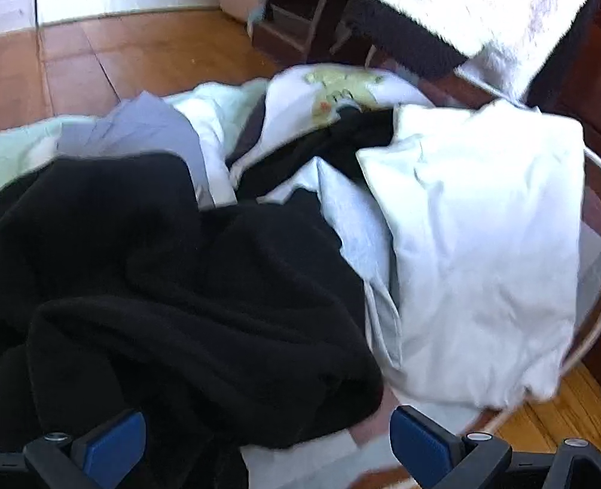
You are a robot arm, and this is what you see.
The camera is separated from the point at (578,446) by 75 mm.
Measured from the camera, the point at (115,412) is 218 mm away.
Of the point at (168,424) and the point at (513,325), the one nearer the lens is the point at (168,424).
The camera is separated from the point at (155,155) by 352 mm.
